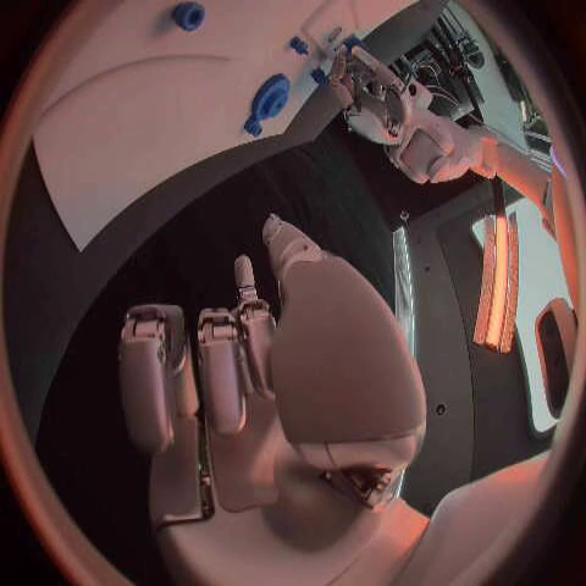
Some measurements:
Which is the far one, pixel (153, 171) or pixel (313, 206)?
pixel (313, 206)
If you stretched a string from pixel (153, 171) straight to pixel (313, 206), how long would it be, in cm? Digits only.
114.0
Between pixel (372, 243) and pixel (167, 170), which is at greater depth?
pixel (372, 243)
Which one is closer to the lens, pixel (409, 203) or pixel (172, 195), in this image?
pixel (172, 195)
Range to pixel (322, 216), in cm? Digits only.
117.7
